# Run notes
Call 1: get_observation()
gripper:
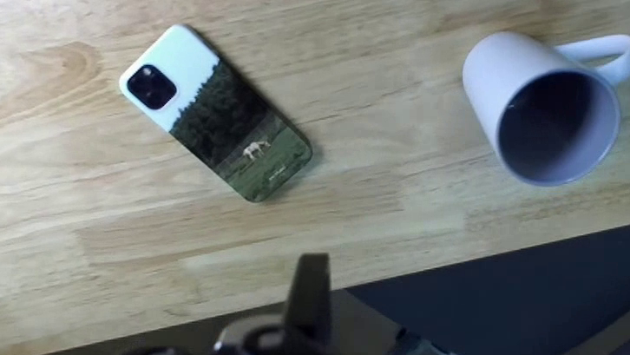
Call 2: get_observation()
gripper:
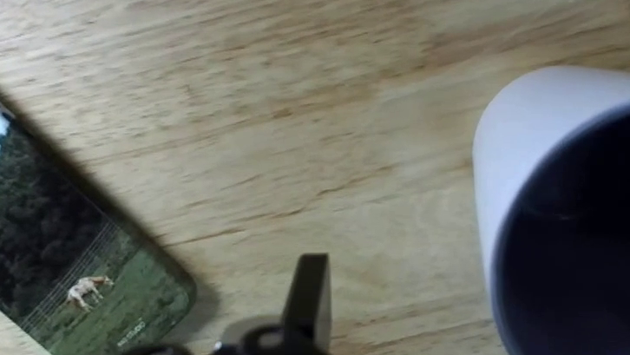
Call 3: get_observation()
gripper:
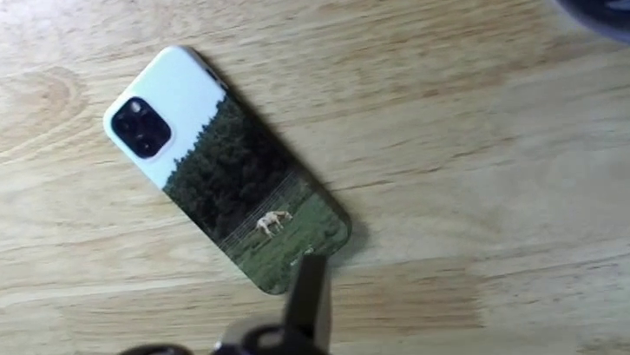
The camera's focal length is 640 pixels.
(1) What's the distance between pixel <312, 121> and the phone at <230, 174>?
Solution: 5.7 centimetres
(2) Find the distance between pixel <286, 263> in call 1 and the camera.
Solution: 59.3 centimetres
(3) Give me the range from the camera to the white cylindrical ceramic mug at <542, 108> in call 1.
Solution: 49.6 centimetres
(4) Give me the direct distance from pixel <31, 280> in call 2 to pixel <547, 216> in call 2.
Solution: 22.8 centimetres
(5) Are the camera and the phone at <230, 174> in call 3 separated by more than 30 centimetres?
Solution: yes
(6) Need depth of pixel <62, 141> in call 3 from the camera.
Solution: 40.8 centimetres
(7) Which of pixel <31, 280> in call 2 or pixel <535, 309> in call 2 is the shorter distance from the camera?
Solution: pixel <535, 309> in call 2
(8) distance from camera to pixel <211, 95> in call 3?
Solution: 36.4 centimetres
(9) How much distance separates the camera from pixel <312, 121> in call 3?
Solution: 36.3 centimetres
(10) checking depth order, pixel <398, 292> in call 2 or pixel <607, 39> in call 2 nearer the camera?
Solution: pixel <607, 39> in call 2
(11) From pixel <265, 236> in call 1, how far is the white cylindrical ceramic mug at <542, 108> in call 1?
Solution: 26.5 centimetres
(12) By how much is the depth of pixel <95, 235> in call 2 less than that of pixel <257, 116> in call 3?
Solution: 8.1 centimetres
